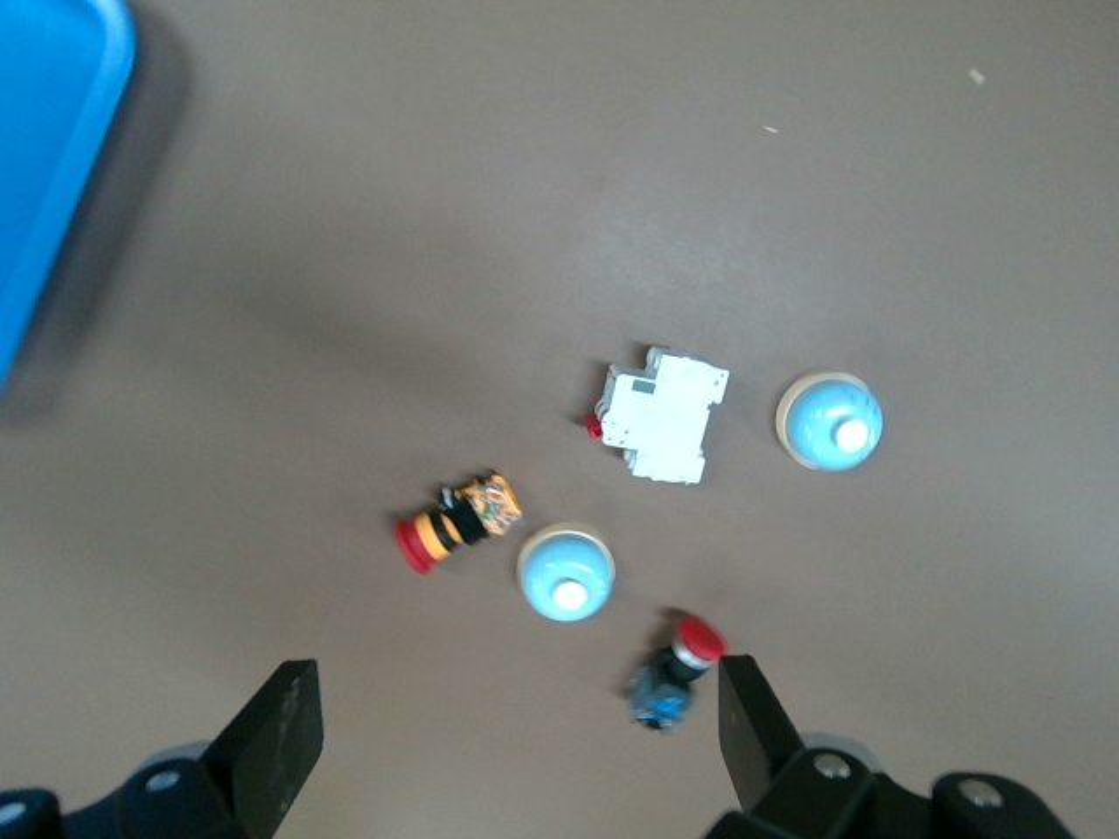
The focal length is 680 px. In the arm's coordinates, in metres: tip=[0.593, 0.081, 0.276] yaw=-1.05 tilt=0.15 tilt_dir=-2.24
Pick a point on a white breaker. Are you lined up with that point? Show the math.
White breaker: pixel (654, 409)
Where the gripper would land: (517, 405)
Error right in the picture ~ 0.083 m
Error up in the picture ~ 0.003 m
Picture right, in the arm's axes = (cos(yaw), sin(yaw)) = (cos(-1.05), sin(-1.05)) = (0.498, -0.867)
Picture up, in the arm's axes = (-sin(yaw), cos(yaw)) = (0.867, 0.498)
Move = error right * picture right + error up * picture up = 0.083 * (0.498, -0.867) + 0.003 * (0.867, 0.498) = (0.044, -0.070) m
Goal = tip + move = (0.593, 0.081) + (0.044, -0.070) = (0.637, 0.011) m
Length of the move = sqrt(0.044**2 + (-0.070)**2) = 0.083 m
Lined up (within 0.02 m)? 0.083 >= 0.02, so no
